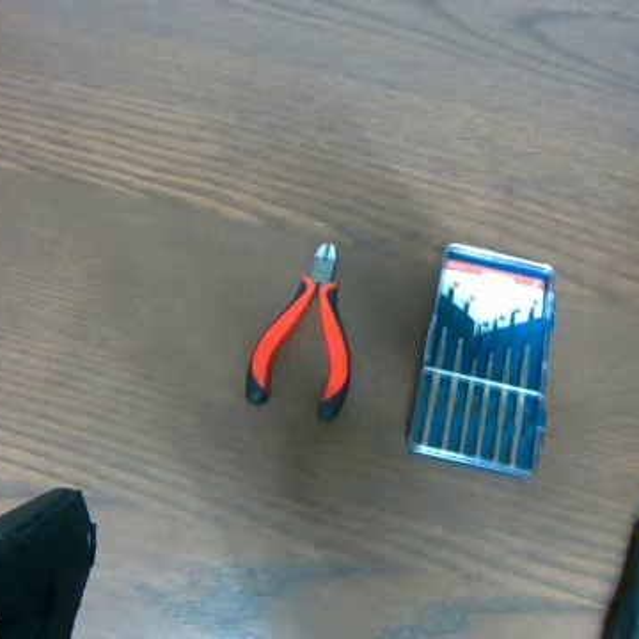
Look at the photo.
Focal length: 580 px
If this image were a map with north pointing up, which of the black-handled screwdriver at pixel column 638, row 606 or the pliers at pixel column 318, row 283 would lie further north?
the pliers
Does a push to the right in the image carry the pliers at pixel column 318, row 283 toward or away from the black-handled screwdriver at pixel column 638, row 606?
toward
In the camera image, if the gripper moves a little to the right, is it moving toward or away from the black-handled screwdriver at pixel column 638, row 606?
toward
